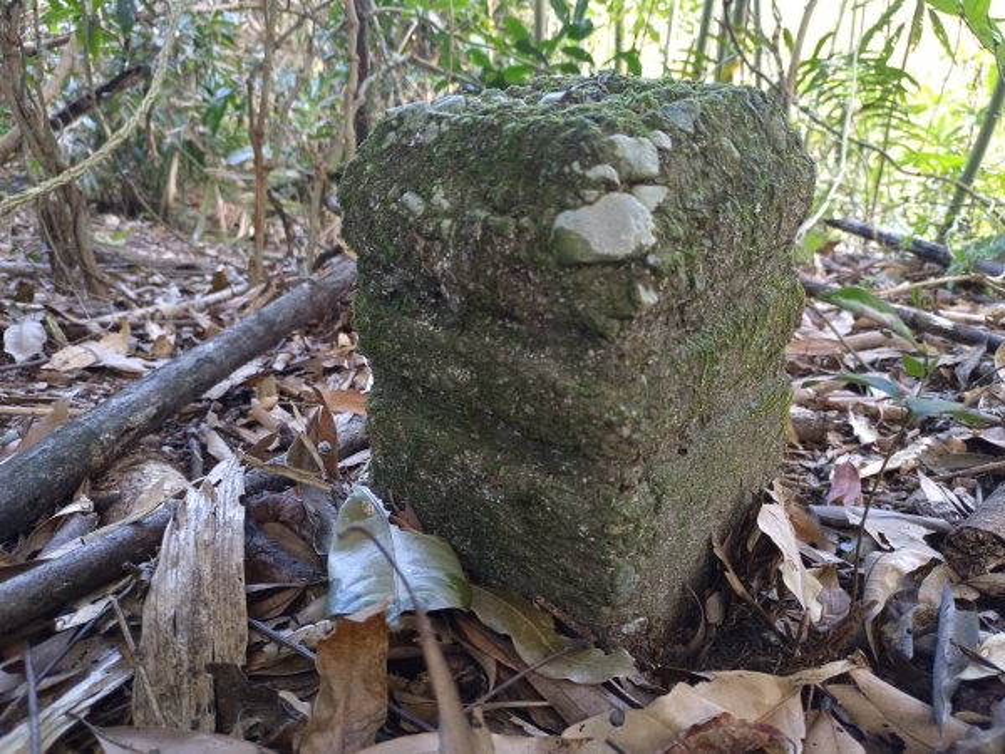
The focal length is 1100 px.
please estimate depth for the embedded stone chip @ (603, 230)
Report lengths in centimetres.
50.9
please estimate depth for the spot at pixel (997, 523)
Report lengths in centimetres.
69.4
please estimate depth for the dead wood piece @ (193, 607)
Report lengths in centimetres.
57.6
please estimate depth for the spot at pixel (64, 469)
Report lengths in centimetres.
74.8
please estimate depth for the green leaf @ (546, 640)
Report lengths in centimetres.
57.8
please estimate depth for the spot at pixel (896, 588)
Report lengths in centimetres.
66.0
